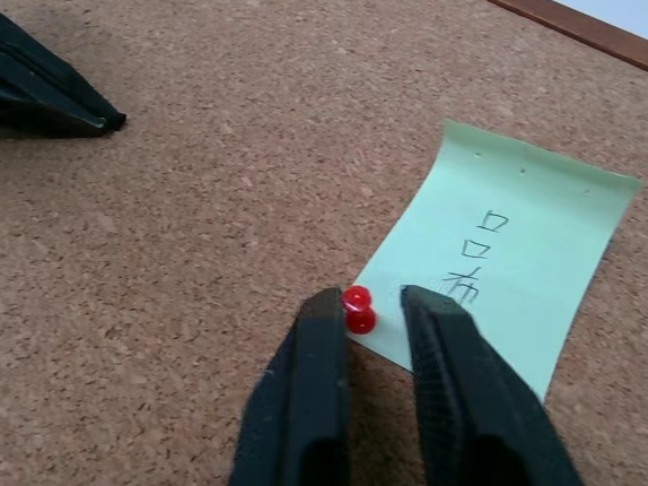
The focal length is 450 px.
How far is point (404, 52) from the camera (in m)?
0.174
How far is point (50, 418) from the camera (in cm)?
9.4
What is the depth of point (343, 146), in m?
0.143
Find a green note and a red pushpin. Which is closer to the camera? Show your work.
Green note: pixel (506, 230), depth ≈ 12.4 cm
Red pushpin: pixel (360, 318), depth ≈ 10.3 cm
Depths: 10.3 < 12.4
Answer: red pushpin
